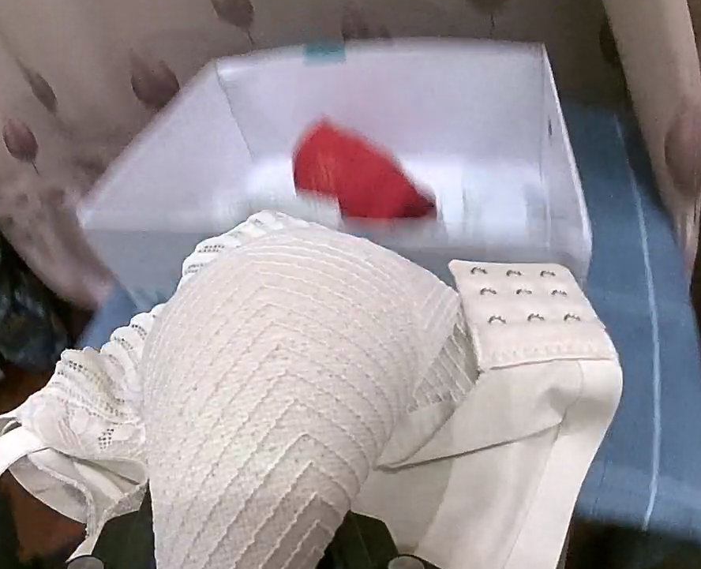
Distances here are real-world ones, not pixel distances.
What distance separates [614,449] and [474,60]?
29.2 centimetres

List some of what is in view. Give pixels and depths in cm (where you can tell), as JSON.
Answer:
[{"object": "white lace bra", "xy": [279, 401]}, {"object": "red garment", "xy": [357, 180]}, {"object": "white box", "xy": [168, 164], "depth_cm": 36.3}]

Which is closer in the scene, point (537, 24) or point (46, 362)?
point (537, 24)

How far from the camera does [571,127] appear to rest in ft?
1.461

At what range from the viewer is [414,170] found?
43.3 cm

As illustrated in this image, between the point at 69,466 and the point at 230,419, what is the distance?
0.278 feet

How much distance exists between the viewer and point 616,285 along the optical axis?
316mm

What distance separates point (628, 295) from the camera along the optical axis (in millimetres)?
308

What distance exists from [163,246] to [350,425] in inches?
8.35

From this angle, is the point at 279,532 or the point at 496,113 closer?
the point at 279,532

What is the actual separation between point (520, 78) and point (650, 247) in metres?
0.162

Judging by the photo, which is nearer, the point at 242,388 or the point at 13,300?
the point at 242,388

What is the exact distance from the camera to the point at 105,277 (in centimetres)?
74.2

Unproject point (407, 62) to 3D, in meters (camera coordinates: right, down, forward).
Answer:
(0.054, -0.182, 0.371)

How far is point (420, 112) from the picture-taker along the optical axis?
40.2 cm

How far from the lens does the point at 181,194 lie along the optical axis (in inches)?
14.95

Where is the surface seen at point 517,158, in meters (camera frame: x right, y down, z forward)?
(0.151, -0.113, 0.407)

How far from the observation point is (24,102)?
0.563m
